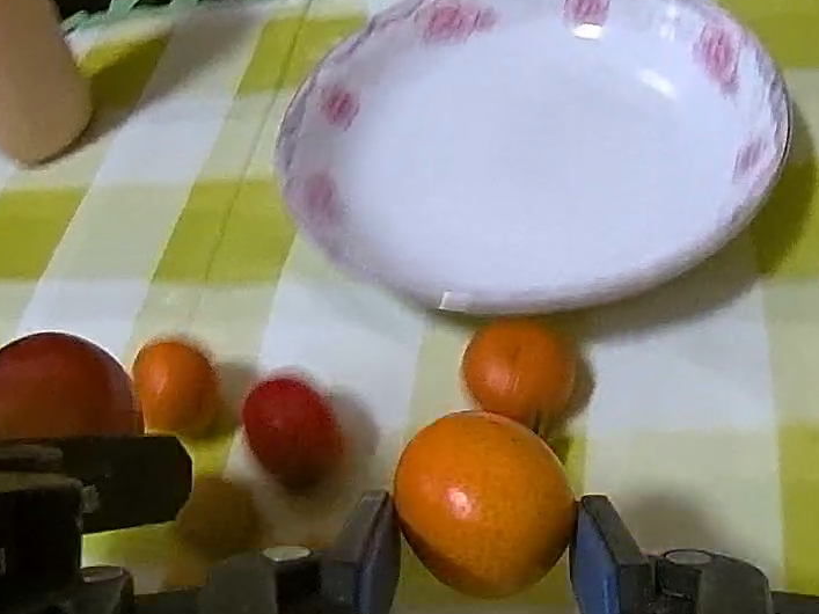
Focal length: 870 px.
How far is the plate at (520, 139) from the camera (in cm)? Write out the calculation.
Physical size ≈ 18.1 cm
Edges: (276, 151), (789, 131)
Size in the image = √((789 − 276)² + (151 − 131)²) = 513 px
Depth = focal length × physical size / size in the image = 870 × 18.1 / 513 = 30.7 cm
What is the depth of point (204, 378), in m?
0.261
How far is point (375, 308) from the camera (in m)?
0.298
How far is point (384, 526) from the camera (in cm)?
12.7
